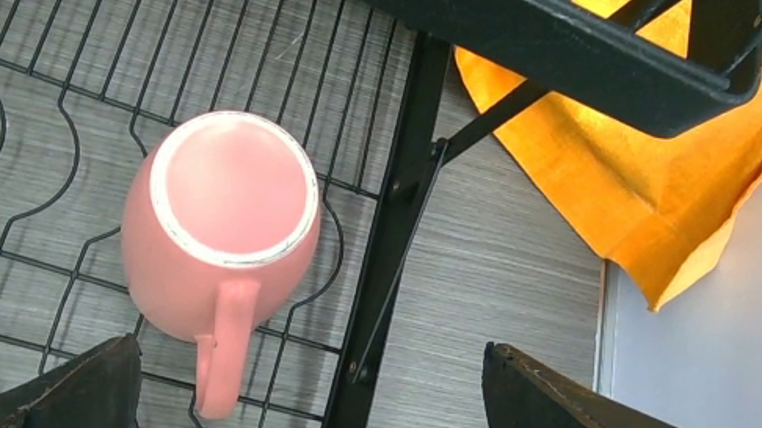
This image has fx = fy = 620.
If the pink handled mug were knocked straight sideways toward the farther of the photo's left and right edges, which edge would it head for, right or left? right
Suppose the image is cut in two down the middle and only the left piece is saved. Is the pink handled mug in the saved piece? yes
